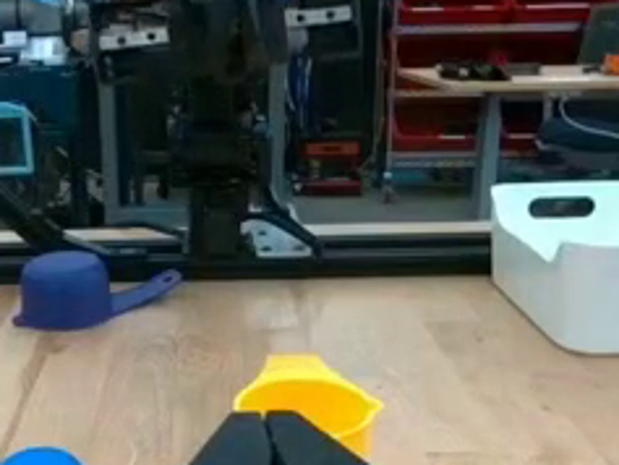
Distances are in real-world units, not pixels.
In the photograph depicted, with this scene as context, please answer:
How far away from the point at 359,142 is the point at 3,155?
2484 millimetres

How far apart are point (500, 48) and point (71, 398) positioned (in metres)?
4.360

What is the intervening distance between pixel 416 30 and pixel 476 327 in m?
4.040

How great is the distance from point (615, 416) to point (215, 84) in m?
0.379

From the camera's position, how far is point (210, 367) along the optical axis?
1.883 ft

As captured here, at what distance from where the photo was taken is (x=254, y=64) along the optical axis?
561 millimetres

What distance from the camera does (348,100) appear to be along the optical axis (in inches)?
186.25

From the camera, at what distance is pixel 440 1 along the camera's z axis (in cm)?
458.3

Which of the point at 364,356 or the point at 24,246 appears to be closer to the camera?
the point at 364,356

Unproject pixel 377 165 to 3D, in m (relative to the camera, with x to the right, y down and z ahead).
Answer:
(0.342, -0.350, 4.740)

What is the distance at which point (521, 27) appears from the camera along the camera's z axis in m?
4.537

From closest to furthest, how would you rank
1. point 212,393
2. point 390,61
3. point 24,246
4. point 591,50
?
point 212,393 < point 24,246 < point 591,50 < point 390,61

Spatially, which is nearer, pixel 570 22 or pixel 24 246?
pixel 24 246

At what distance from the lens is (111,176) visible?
113.54 inches

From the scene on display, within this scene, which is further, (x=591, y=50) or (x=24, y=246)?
(x=591, y=50)

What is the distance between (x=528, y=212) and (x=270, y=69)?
298 millimetres

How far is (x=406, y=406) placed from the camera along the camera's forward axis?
52.8 centimetres

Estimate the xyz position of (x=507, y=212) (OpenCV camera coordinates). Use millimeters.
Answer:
(159, -14, 735)

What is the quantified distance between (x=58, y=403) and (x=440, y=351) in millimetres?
268

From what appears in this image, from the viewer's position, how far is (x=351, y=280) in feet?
2.485

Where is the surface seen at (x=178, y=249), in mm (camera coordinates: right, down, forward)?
(-124, 16, 786)

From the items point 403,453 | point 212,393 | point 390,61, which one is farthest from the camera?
point 390,61

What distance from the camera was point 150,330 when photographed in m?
0.635
